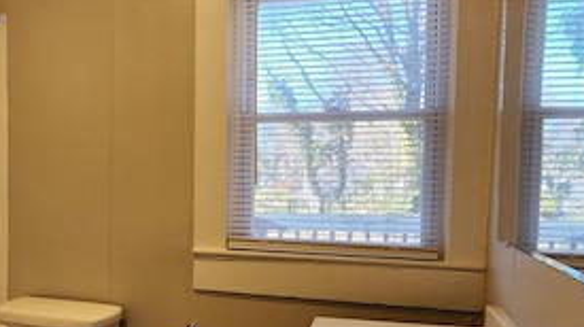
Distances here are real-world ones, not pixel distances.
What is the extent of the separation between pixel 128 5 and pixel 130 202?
0.72 metres

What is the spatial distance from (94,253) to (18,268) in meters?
0.35

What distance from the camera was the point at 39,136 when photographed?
1.92 meters

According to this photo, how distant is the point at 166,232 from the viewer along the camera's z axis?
1821 millimetres

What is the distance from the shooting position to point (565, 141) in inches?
42.7

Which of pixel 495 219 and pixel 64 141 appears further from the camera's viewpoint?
pixel 64 141

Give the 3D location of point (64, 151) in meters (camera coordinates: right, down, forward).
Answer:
(-0.88, -0.04, 1.89)

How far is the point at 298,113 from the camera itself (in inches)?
70.7

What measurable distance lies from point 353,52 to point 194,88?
1.80 ft

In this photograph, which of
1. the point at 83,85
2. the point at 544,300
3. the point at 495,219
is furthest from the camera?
the point at 83,85

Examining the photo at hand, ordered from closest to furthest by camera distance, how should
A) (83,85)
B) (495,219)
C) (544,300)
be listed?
1. (544,300)
2. (495,219)
3. (83,85)

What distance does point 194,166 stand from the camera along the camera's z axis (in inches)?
70.8

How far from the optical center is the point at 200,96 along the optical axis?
5.88 ft

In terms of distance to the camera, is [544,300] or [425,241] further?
[425,241]

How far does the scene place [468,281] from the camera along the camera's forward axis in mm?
1632

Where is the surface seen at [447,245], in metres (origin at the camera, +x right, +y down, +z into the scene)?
(0.47, 0.26, 1.66)

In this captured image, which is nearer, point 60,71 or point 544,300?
point 544,300

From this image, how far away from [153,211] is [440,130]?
1010 millimetres

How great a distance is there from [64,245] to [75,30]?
0.81 m

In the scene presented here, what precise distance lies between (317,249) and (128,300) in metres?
0.73

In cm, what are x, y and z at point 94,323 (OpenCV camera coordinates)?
(-70, 56, 169)

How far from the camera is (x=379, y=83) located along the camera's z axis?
175 centimetres

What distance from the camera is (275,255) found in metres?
1.73
